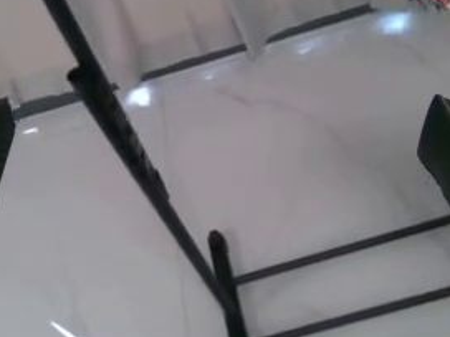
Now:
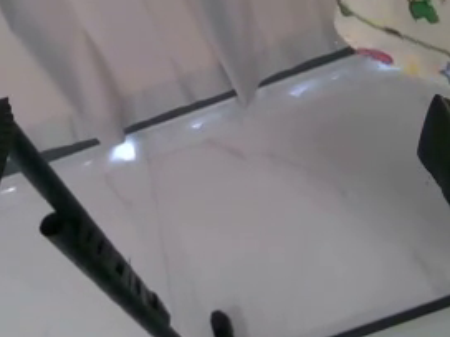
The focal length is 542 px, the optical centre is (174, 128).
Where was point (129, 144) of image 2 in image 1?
[145, 90]
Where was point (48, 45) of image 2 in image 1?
out of view
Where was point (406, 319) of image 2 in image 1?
[383, 242]
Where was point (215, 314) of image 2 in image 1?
[213, 233]
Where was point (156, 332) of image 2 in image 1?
[155, 200]
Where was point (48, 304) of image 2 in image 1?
[63, 223]
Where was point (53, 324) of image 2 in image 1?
[67, 240]
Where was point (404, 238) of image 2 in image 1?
[388, 175]
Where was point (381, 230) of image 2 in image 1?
[368, 167]
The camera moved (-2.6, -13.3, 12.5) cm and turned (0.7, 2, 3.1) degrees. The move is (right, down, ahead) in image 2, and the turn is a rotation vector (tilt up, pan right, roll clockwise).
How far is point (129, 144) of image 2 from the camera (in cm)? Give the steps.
In image 1: (145, 90)
Lens distortion: small
Corrected for the turn = (145, 90) rotated by (-0.7, -2, -3.1) degrees = (124, 99)
Shift in y = 99 - 144 = -45 px
Pixels from centre = 99 - 128 = -29 px
Depth = (focal length × move down - pixels from centre × move ahead) / shift = (542 × (-13.3) - (-29) × 12.5) / (-45) = (-7208.6 - (-362.5)) / (-45) = -6846.1 / (-45) = 152.1 cm
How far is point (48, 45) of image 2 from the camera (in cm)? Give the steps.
In image 1: out of view, so can't triangulate
Depth ≈ 125.7 cm
